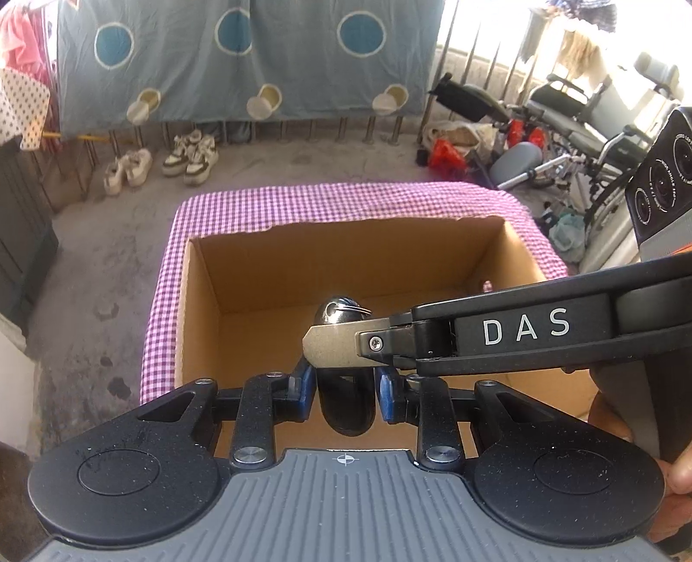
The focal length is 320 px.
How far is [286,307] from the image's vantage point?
1.072 ft

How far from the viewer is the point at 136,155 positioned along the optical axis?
117.1 cm

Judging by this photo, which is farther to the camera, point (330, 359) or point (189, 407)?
point (330, 359)

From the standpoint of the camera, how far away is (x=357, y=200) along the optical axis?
1.480 ft

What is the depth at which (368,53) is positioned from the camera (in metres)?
1.11

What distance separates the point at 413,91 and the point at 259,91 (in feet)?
2.26

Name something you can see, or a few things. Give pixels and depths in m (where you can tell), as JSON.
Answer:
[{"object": "metal key ring", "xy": [352, 308]}, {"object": "open cardboard box", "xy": [203, 311]}, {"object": "purple checked cloth", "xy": [346, 199], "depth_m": 0.452}]

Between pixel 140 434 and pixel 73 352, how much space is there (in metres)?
1.00

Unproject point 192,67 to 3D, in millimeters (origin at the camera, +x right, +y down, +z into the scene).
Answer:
(-636, -924, 1007)

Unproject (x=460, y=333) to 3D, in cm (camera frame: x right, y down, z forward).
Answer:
(2.9, 1.1, 7.7)

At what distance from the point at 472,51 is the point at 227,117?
1.17m

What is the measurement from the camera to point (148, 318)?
0.81 metres

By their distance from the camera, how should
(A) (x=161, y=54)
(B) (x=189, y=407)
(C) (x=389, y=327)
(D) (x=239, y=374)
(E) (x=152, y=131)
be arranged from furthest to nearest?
(E) (x=152, y=131), (A) (x=161, y=54), (D) (x=239, y=374), (C) (x=389, y=327), (B) (x=189, y=407)

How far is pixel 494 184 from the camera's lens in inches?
36.46

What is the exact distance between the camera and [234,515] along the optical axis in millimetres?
44

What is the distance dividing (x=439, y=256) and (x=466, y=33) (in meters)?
1.41

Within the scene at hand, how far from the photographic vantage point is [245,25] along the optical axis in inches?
36.20

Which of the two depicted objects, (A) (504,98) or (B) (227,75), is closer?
(B) (227,75)
